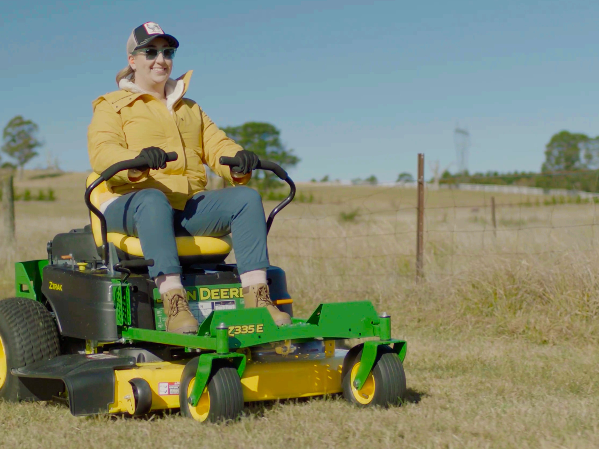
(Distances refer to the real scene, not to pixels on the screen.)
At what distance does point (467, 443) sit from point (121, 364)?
164 centimetres

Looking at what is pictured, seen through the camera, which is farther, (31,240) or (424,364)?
(31,240)

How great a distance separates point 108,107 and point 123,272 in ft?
3.23

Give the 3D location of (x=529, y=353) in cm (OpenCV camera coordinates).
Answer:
(149, 84, 636)

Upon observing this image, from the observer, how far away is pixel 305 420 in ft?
13.9

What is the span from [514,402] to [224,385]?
1.51 m

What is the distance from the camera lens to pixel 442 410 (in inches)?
179

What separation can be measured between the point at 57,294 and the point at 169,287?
0.95 meters

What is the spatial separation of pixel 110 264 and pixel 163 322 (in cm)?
45

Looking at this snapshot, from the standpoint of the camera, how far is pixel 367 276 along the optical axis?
9.58 m

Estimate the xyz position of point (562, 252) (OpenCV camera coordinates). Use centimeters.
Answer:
(207, 22, 779)

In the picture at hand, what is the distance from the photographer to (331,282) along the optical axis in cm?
961

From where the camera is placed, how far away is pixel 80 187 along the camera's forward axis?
48.9 metres

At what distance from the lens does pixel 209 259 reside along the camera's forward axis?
16.1 ft

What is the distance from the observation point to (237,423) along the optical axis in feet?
13.4

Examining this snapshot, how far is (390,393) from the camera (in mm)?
4488

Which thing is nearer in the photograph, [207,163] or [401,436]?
[401,436]

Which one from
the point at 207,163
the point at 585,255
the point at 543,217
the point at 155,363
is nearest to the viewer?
the point at 155,363

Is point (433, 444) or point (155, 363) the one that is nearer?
point (433, 444)

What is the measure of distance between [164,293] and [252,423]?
0.75 m

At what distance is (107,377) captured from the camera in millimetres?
4283

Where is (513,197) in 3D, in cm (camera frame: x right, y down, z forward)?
(516, -65, 2376)

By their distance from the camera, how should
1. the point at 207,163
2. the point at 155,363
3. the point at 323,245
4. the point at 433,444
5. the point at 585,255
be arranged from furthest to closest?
the point at 323,245 → the point at 585,255 → the point at 207,163 → the point at 155,363 → the point at 433,444
